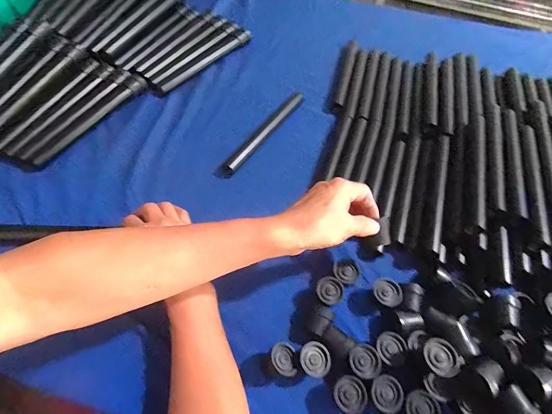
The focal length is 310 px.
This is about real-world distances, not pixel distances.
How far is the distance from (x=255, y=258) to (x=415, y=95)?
482 mm

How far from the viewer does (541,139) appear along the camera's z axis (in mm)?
490

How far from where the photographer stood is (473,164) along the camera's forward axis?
47.2 centimetres

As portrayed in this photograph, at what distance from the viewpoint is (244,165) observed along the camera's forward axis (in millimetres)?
523

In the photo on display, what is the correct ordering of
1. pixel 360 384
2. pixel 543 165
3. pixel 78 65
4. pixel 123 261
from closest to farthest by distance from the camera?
pixel 123 261 < pixel 360 384 < pixel 543 165 < pixel 78 65

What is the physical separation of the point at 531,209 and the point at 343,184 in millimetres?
286

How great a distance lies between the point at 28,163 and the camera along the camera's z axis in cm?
48.9

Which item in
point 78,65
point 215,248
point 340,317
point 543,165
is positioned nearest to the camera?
point 215,248

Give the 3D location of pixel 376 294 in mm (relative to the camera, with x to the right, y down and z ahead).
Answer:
(130, 114, 398)

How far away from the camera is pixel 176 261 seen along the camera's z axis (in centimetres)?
28.6

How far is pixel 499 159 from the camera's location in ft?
1.532

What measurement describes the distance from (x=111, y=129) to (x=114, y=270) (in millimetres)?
378

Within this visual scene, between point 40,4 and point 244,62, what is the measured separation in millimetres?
421

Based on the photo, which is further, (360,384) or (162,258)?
(360,384)

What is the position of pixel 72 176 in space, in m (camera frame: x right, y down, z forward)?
(-0.333, -0.050, 0.501)

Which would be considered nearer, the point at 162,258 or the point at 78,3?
the point at 162,258

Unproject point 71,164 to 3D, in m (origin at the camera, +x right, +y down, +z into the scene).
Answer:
(-0.339, -0.070, 0.506)

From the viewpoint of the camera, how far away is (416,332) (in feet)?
1.218

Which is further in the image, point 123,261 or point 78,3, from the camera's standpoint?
point 78,3

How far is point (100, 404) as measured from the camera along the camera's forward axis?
0.360 metres

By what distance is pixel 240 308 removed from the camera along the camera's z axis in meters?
0.415

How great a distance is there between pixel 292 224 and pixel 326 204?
0.045 m

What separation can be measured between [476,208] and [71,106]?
0.698m
